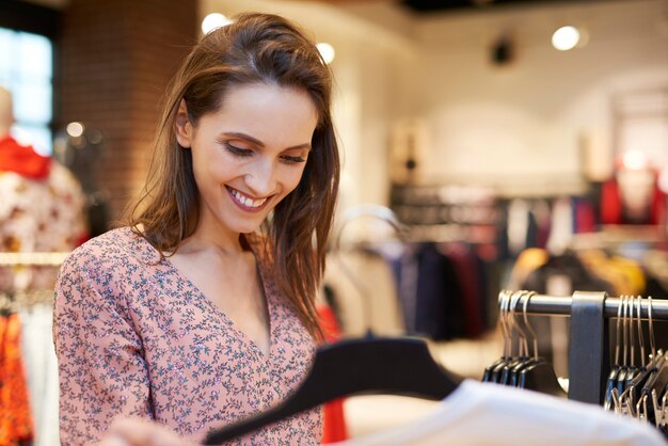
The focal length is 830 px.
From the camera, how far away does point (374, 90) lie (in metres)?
8.27

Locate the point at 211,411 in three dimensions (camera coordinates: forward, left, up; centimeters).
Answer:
(128, 19, -29)

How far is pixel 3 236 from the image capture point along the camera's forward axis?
3.48 m

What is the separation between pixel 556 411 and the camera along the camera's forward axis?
832 millimetres

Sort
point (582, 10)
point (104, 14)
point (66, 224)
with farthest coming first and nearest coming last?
point (582, 10) > point (104, 14) > point (66, 224)

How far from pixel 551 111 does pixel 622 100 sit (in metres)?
0.69

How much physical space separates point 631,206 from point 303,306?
577 cm

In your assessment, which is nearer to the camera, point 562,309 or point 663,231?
point 562,309

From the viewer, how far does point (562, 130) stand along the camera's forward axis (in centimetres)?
800

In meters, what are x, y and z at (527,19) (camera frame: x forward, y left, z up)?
(8.16, -1.91, 2.01)

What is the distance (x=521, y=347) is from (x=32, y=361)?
1.79 m

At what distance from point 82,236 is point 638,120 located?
5.51m

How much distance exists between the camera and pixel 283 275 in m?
1.57

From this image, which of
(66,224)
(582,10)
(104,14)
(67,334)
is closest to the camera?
(67,334)

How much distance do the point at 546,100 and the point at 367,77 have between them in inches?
69.8

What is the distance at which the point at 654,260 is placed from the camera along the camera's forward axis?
17.4 feet

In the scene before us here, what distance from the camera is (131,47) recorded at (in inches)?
224

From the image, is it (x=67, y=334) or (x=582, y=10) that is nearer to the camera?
(x=67, y=334)

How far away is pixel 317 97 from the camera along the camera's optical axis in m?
1.41

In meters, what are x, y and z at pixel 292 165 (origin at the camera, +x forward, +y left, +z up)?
(1.37, 0.07, 0.09)

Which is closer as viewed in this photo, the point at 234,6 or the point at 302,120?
the point at 302,120

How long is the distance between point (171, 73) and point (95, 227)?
193 centimetres

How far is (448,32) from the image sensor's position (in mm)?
8602
